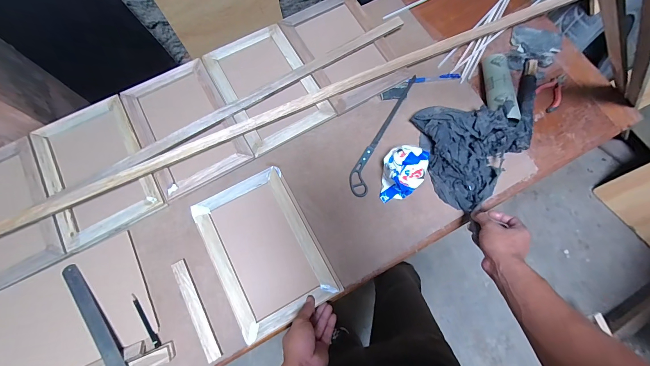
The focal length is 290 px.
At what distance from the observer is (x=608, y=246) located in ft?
4.366

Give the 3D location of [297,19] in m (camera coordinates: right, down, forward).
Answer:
(-0.072, -0.424, 0.764)

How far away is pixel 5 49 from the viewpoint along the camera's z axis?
0.682m

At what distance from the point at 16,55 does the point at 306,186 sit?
77.1cm

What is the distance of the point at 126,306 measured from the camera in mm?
564

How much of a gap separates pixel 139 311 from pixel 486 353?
4.302 ft

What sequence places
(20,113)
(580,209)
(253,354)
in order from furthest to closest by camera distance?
(580,209) > (253,354) > (20,113)

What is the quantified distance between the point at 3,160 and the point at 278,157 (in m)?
0.603

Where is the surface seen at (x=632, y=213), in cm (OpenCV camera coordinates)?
(139.1, 13.6, 133.1)

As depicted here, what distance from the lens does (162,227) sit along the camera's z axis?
2.047ft

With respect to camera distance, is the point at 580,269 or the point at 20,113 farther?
the point at 580,269

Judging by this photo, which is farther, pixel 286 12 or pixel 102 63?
pixel 286 12

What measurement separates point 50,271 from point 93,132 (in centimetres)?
30.3

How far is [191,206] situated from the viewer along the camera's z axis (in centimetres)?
62.5

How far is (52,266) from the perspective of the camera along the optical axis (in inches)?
23.02

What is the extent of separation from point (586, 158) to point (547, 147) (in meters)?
1.099

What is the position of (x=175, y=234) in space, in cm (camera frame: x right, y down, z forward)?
(-31.4, 10.7, 61.8)

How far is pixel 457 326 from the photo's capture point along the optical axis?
126.0 cm

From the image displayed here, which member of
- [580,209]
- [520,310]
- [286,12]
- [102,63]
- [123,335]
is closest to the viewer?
[520,310]

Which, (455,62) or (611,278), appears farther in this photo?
(611,278)

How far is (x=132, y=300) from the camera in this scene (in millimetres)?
570

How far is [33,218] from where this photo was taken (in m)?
0.598

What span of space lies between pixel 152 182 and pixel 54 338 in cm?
36.2
